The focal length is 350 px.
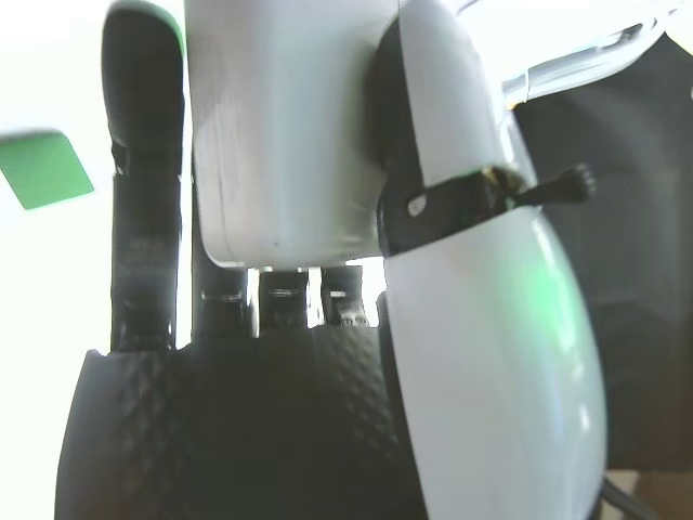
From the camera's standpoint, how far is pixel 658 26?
0.239 meters

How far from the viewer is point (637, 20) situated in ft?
0.757

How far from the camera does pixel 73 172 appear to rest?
0.160m
